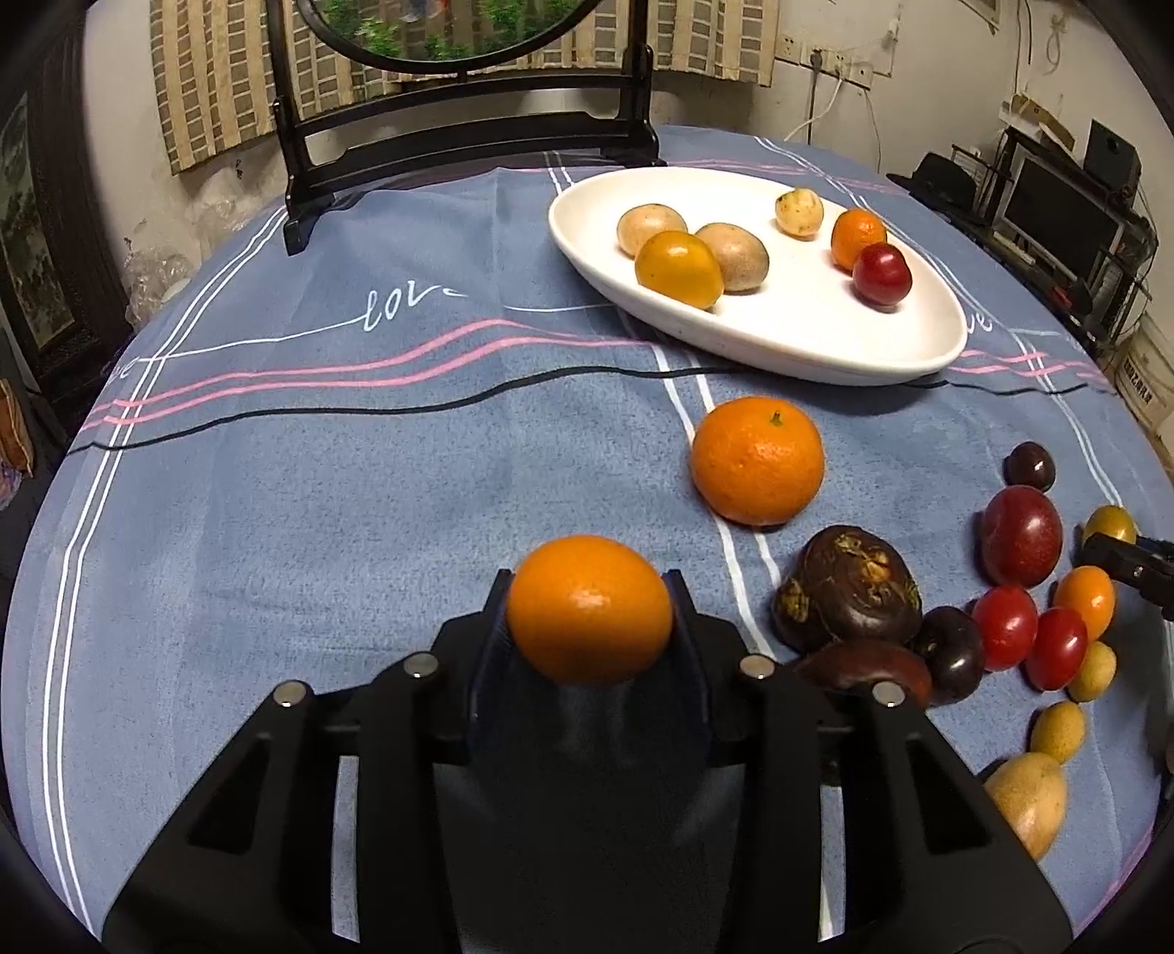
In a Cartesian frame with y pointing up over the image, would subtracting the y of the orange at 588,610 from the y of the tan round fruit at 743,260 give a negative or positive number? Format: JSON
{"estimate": "positive"}
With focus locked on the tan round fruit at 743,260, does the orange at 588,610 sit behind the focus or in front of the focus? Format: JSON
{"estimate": "in front of the focus"}
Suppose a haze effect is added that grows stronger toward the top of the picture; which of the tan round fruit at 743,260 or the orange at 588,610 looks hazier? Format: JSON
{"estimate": "the tan round fruit"}
